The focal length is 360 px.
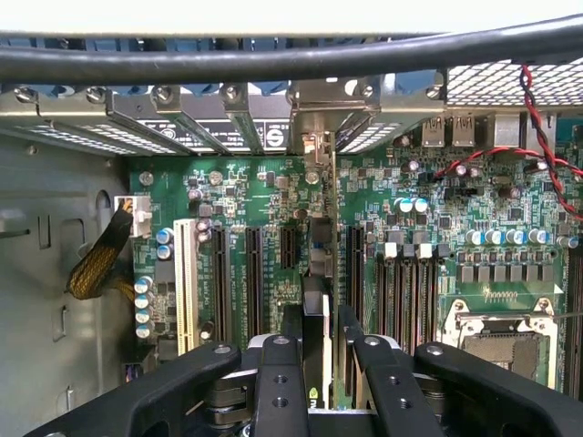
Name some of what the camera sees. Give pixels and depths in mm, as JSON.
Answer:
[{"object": "gpu", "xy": [318, 319], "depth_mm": 133}]

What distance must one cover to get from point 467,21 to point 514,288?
0.210m

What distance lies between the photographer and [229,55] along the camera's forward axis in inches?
2.82

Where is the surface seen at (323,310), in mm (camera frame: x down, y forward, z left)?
(34, 136, -13)

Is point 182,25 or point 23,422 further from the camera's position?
point 23,422

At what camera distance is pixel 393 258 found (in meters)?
0.209

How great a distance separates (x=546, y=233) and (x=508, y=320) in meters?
0.059

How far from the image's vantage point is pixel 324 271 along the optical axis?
154 mm

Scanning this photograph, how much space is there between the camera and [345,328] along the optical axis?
12.7cm

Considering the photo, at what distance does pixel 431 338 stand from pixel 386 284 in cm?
4.5

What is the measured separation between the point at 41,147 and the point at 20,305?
6.5 centimetres

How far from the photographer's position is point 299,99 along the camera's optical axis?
10.9cm

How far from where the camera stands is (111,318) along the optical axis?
20.7 cm

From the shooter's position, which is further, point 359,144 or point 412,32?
point 359,144

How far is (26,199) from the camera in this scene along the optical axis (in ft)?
0.460

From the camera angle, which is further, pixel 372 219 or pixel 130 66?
pixel 372 219

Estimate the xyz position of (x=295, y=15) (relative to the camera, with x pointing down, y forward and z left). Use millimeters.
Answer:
(-38, 65, -1)

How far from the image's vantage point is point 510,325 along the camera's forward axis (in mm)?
229
